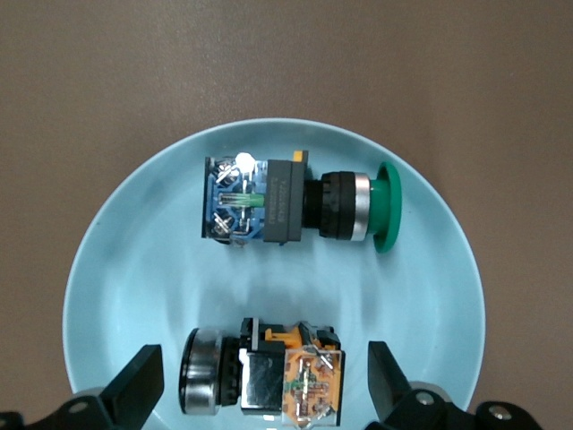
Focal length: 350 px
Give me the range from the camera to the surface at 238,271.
Approx. 0.167 metres.
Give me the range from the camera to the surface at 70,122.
Approx. 0.165 metres.
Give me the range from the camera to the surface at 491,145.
Approx. 0.168 metres.
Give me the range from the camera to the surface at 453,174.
Approx. 0.168 metres.
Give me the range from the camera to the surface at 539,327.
Approx. 0.173 metres.
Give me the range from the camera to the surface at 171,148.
Approx. 0.144 metres.
